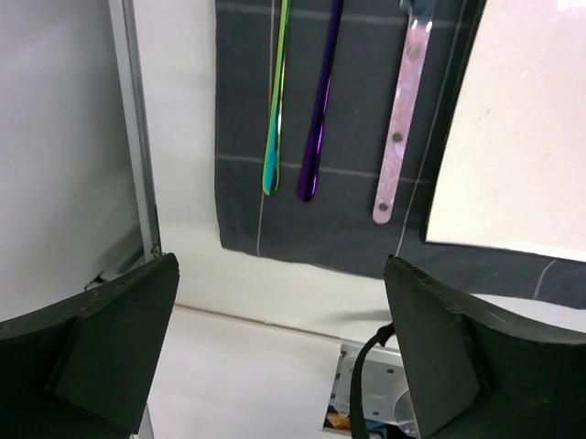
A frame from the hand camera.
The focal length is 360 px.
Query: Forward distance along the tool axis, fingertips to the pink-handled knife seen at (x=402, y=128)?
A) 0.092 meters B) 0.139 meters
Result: A
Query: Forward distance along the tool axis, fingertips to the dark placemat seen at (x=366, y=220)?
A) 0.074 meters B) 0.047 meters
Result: A
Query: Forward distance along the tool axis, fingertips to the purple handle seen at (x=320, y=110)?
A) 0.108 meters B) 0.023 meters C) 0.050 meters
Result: A
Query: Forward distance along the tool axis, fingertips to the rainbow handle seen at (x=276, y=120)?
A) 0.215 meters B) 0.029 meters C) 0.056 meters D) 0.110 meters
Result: D
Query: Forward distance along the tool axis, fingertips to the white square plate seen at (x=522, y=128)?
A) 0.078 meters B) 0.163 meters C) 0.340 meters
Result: A
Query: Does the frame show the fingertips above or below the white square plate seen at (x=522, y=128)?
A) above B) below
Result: B
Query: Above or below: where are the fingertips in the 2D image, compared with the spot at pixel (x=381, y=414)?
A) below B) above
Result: B
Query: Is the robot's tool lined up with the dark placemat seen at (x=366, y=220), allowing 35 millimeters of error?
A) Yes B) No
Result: B
